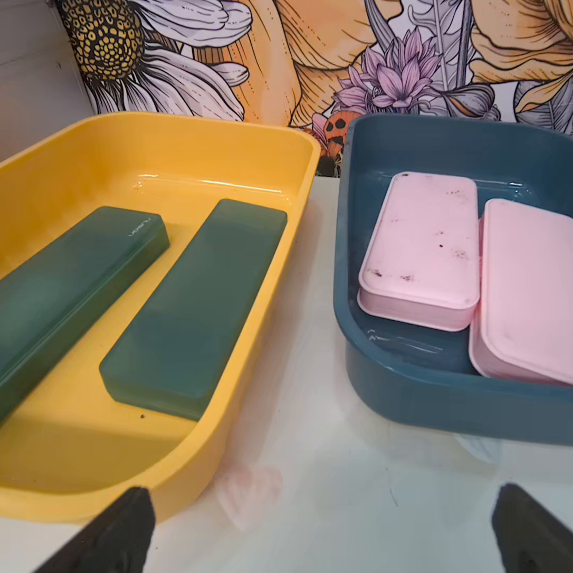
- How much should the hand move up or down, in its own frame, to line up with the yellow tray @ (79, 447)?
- Down by 7.4 cm
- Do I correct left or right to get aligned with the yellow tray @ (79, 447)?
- Left
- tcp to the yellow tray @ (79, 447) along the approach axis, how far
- 8.0 cm
